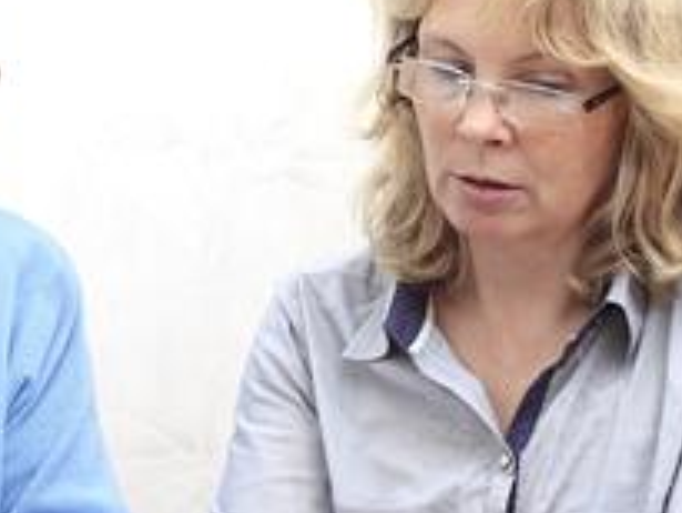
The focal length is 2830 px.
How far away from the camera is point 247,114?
340 cm

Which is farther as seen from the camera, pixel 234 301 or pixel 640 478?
pixel 234 301

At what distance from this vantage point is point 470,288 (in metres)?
2.39

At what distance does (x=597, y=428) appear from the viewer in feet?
7.49

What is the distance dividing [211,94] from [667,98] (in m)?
1.23

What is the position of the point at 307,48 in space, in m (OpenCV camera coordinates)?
(-0.04, -0.25, 3.41)

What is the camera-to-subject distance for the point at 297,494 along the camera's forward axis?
91.7 inches

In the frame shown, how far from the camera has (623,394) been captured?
229cm

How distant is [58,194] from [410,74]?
1.13 m

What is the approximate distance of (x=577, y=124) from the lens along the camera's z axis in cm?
225

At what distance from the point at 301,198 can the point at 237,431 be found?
42.2 inches

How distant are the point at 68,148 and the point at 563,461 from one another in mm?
1230

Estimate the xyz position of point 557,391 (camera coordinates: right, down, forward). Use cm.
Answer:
(17, 11, 231)

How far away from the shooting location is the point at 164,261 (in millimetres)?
3400

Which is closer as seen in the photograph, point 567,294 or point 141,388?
point 567,294

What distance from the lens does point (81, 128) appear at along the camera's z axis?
336cm

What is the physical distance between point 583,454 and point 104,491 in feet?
1.35

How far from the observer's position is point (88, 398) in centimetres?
245

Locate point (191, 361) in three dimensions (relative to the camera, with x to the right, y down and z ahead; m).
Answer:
(-0.18, 0.13, 3.41)

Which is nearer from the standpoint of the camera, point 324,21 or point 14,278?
point 14,278

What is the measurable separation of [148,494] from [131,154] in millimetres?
410
